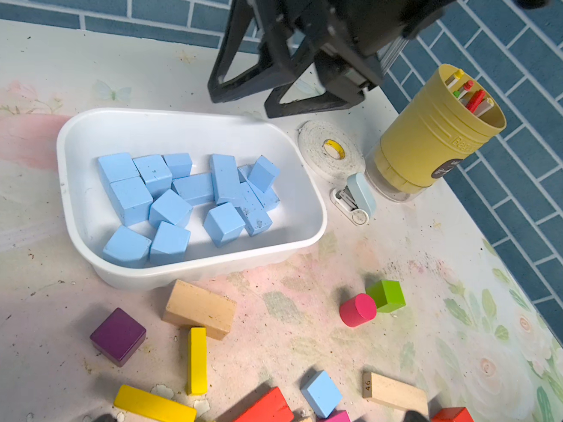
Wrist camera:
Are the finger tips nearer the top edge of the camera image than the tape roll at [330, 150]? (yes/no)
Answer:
No.
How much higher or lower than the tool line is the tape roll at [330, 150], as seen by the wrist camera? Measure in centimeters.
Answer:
Offset is 1.5 centimeters up.
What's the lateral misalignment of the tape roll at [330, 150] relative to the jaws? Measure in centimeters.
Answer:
Best guess: 11.9 centimeters right.
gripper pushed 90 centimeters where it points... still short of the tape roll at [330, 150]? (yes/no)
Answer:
no
